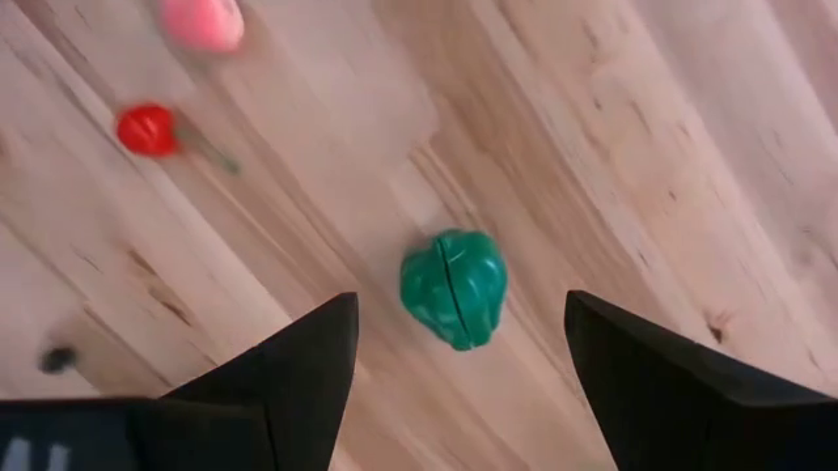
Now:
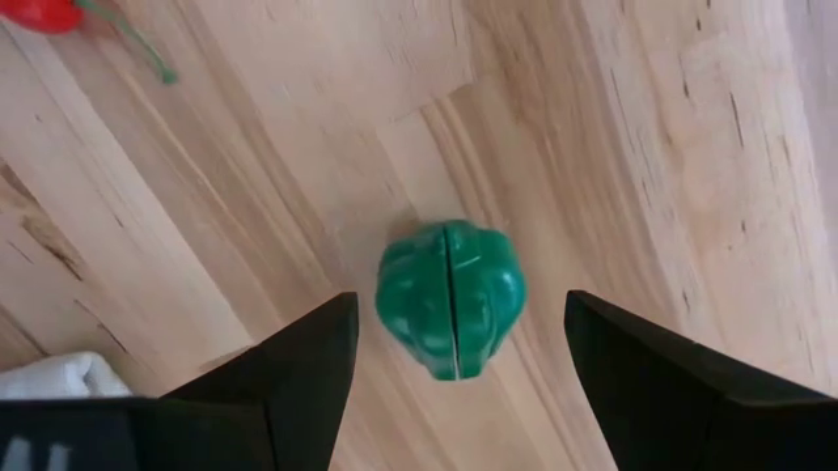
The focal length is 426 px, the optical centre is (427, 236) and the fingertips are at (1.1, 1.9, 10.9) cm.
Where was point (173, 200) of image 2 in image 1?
[248, 255]
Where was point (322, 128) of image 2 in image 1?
[343, 181]
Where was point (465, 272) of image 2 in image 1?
[457, 263]
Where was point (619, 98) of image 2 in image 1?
[550, 120]
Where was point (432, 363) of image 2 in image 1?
[449, 336]
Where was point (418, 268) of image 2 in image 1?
[423, 267]
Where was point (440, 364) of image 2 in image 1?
[455, 336]
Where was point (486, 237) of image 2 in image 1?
[471, 236]
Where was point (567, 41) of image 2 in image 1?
[502, 89]
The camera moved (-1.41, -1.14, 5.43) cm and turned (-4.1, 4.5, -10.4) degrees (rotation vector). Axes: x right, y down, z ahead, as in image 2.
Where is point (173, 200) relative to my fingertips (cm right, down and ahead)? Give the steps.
Same point in image 1: (248, 255)
Lens distortion: small
With the camera's turn undone = (248, 255) rotated by (4.1, -4.5, 10.4) degrees = (209, 188)
Disparity in x = 209 − 173 = 36 px
Pixels from centre = 209 − 427 = -218 px
Depth = (focal length × move right − pixels from centre × move ahead) ÷ disparity = (426 × (-1.41) − (-218) × 5.43) ÷ 36 = (-600.66 − (-1183.74)) ÷ 36 = 583.08 ÷ 36 = 16.2 cm
Right of the camera = (x − centre x) × depth ÷ focal length = (173 − 427) × 16.2 ÷ 426 = -9.7 cm
Down from the camera = (y − centre y) × depth ÷ focal length = (200 − 236) × 16.2 ÷ 426 = -1.4 cm
Offset = (right, down, depth) − fingertips = (-9.7, -1.4, 16.2) − (1.1, 1.9, 10.9) = (-10.8, -3.3, 5.3) cm
Would closing now pinch that exact spot? no
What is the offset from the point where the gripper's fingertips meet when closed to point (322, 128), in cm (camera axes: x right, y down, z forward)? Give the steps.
Same point in image 1: (343, 181)
Lens distortion: small
With the camera's turn undone = (343, 181) rotated by (4.1, -4.5, 10.4) degrees = (321, 131)
Disparity in y = 131 − 128 = 3 px, too small to triangulate
Estimated depth ≈ 15.1 cm
Right of the camera = (x − centre x) × depth ÷ focal length = (322 − 427) × 15.1 ÷ 426 = -3.7 cm
Down from the camera = (y − centre y) × depth ÷ focal length = (128 − 236) × 15.1 ÷ 426 = -3.8 cm
Offset = (right, down, depth) − fingertips = (-3.7, -3.8, 15.1) − (1.1, 1.9, 10.9) = (-4.8, -5.7, 4.2) cm
Would closing now pinch that exact spot? no
